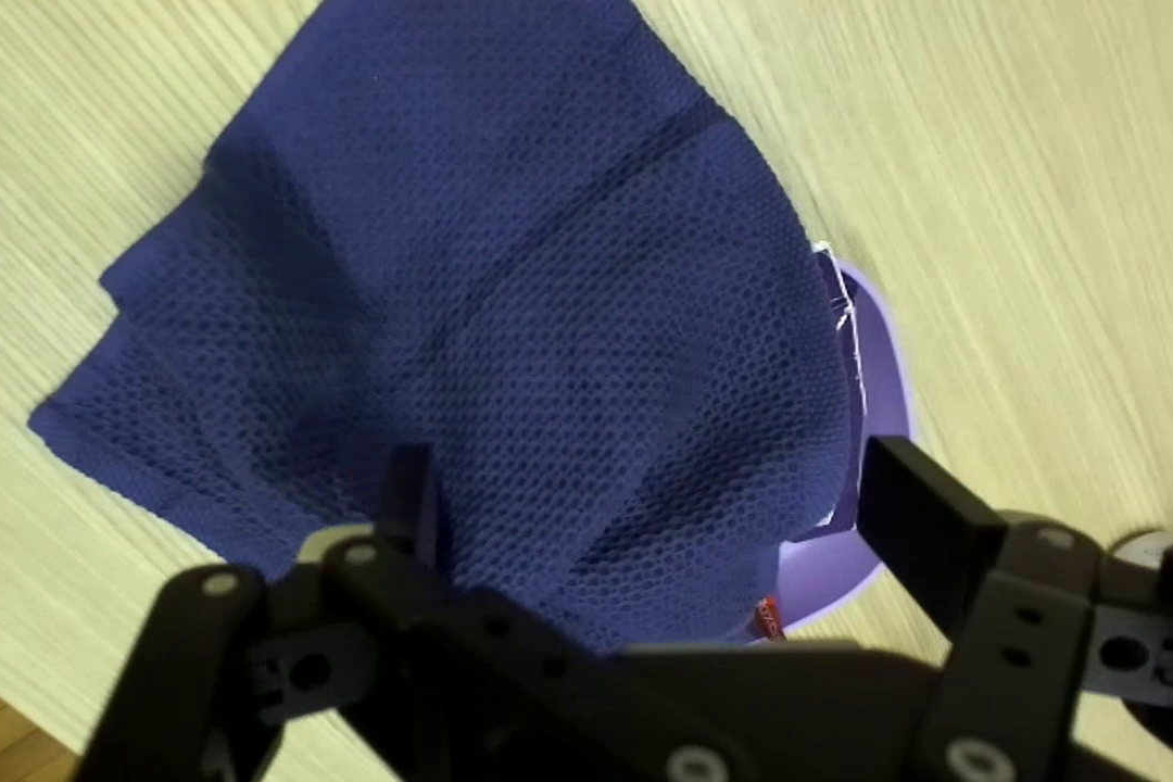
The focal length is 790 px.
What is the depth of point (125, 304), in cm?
24.1
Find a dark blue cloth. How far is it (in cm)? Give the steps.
Position in the image: (475, 264)
Opposite edges: (211, 149), (820, 518)
Size in pixels = sqrt((820 - 211)^2 + (518 - 149)^2) = 712 px
True size ≈ 26.1 cm
Distance = focal length * true size / size in pixels = 790 * 26.1 / 712 = 29.0 cm
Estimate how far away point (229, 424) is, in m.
0.249
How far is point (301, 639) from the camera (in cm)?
10.3
